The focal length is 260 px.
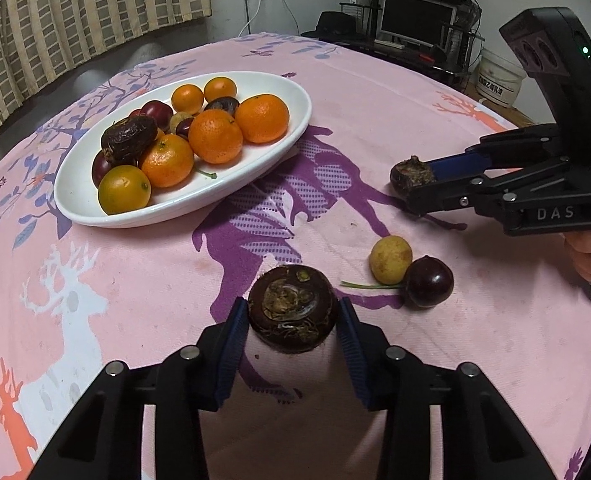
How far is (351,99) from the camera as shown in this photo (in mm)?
274

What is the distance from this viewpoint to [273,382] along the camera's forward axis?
4.17 inches

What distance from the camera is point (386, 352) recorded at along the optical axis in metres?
0.075

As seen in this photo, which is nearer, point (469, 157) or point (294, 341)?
point (294, 341)

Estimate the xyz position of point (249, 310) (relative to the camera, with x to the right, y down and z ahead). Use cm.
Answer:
(-2.1, 3.3, 11.5)

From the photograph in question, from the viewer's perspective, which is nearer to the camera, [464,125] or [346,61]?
[464,125]

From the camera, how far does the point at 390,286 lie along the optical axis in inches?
5.32

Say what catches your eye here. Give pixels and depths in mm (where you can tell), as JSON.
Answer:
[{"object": "small yellow fruit", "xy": [390, 259], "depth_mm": 124}, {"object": "dark plum", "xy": [428, 282], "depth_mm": 110}, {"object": "dark water chestnut", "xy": [293, 309]}, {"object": "monitor", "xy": [417, 20]}, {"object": "white oval plate", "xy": [254, 175], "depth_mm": 155}]

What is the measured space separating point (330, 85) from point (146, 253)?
0.992 feet

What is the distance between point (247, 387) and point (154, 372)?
4.9cm

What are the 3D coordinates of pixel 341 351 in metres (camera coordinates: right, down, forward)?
(0.022, 0.053, 0.114)

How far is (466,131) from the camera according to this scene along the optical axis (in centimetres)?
24.1

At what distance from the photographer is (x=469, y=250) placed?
14.7 cm

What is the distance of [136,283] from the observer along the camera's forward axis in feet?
0.447

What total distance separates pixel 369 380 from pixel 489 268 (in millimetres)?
130

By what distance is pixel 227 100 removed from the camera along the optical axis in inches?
8.20

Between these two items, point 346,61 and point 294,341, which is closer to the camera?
point 294,341

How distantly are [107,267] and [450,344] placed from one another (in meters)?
0.215
